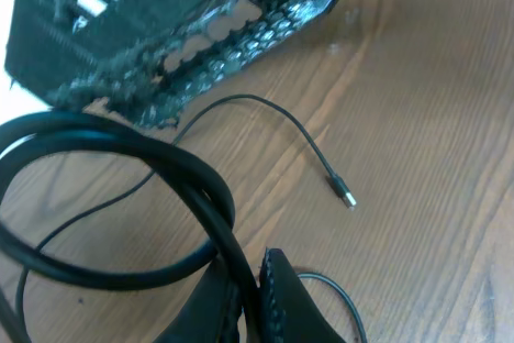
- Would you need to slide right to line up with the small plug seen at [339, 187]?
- yes
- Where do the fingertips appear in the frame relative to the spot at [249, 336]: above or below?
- above
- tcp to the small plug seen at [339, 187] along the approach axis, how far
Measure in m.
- approx. 0.232 meters
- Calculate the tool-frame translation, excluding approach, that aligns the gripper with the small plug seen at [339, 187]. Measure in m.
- 0.089 meters right; 0.122 meters down
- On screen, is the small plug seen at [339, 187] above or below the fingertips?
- above
